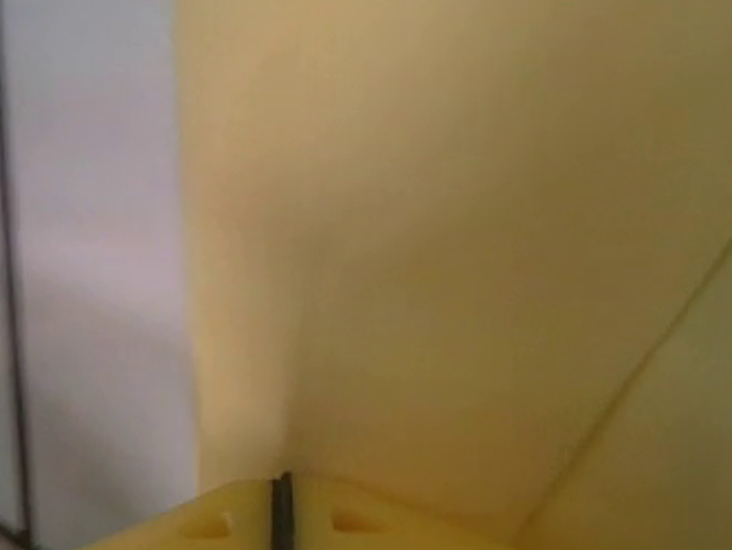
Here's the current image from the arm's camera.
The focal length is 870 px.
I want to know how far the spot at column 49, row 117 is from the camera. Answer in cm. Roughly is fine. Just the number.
12
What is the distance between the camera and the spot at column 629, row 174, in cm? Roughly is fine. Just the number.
7
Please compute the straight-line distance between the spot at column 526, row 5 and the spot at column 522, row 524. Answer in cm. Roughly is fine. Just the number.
5
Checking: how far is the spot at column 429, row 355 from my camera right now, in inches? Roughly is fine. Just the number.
4
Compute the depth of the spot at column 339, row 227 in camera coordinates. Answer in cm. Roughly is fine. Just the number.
9
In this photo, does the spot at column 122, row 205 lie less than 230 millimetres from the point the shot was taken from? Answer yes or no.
yes
